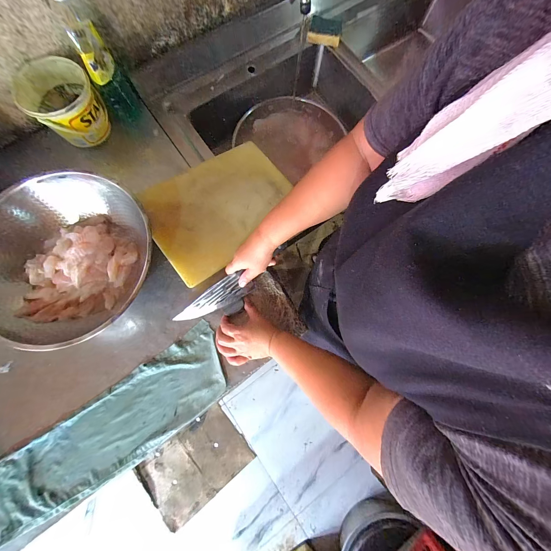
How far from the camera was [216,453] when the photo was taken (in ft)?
3.935

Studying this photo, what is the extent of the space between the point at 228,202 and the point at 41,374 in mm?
539

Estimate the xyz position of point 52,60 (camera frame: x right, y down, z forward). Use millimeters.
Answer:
(-500, -482, 548)

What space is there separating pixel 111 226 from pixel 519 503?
72.9cm

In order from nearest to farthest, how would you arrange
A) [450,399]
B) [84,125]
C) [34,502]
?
[450,399], [34,502], [84,125]

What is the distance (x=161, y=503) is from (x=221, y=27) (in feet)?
6.193

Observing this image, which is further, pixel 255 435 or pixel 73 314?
pixel 255 435

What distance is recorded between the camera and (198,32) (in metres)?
0.675

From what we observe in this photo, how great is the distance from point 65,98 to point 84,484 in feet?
2.843

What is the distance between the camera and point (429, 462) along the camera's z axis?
17.7 cm

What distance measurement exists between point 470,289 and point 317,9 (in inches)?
42.43

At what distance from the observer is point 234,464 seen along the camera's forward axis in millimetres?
1191

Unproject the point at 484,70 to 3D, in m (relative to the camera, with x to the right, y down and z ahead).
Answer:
(0.144, -0.142, 0.169)

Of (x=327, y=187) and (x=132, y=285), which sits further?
(x=132, y=285)

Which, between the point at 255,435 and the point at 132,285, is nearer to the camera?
the point at 132,285

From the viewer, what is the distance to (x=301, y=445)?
1.244 meters

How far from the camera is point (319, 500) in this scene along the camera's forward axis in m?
1.193

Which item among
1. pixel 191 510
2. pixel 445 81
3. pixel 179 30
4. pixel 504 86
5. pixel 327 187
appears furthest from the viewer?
pixel 191 510

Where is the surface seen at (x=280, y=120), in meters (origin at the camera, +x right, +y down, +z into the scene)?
(0.017, -0.523, 0.825)

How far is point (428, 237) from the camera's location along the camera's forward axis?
15.2 cm

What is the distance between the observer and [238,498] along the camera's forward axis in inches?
45.91

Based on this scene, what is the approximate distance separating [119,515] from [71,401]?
1542mm

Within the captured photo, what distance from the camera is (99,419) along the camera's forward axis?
1.657 ft
